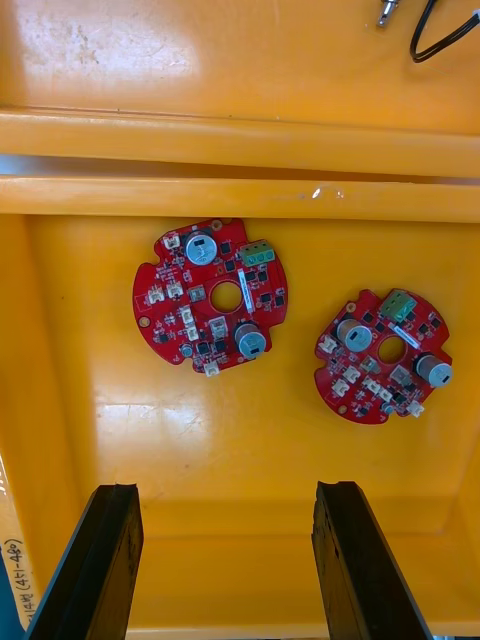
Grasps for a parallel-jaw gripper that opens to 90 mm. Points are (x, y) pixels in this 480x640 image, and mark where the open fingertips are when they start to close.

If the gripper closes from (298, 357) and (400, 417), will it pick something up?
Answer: Yes

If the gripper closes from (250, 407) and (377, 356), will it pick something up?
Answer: No

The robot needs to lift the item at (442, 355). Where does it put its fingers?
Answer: [[292, 346], [429, 284]]

